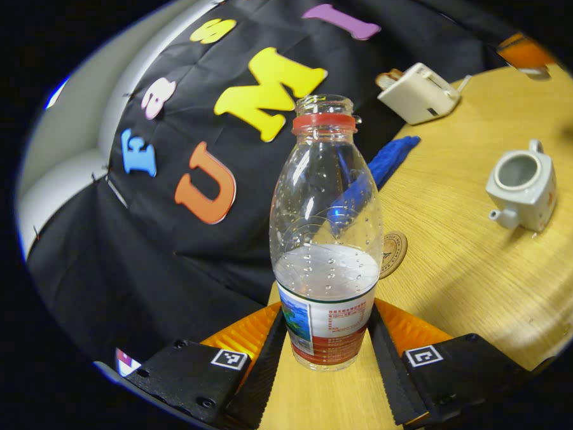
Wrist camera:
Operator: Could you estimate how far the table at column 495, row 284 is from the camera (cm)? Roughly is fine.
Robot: 10
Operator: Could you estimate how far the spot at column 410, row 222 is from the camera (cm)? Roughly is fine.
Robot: 28
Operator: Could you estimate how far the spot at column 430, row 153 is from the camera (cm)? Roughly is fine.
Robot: 34
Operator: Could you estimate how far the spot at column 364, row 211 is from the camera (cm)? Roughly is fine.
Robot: 9
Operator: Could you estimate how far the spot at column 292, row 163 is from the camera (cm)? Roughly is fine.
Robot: 10
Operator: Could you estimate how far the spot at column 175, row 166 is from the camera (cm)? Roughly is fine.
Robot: 71
